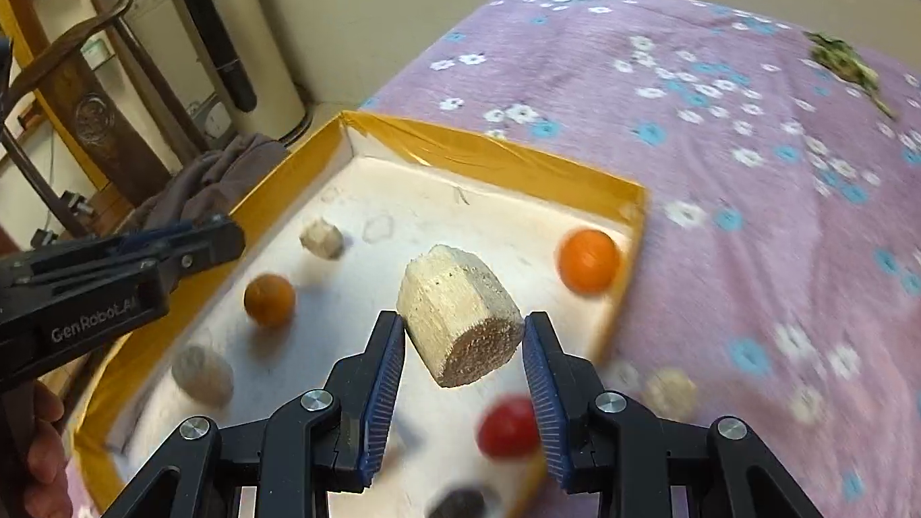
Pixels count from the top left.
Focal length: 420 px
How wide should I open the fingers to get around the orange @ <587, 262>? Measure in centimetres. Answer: Looks like 3.3 centimetres.
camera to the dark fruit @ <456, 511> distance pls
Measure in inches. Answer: Around 5.3 inches.
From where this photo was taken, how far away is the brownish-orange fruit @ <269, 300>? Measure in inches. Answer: That's 8.4 inches.
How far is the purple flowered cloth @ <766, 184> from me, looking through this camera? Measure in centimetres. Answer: 23.8 centimetres.
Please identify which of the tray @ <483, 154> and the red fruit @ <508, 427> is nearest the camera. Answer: It looks like the red fruit is nearer.
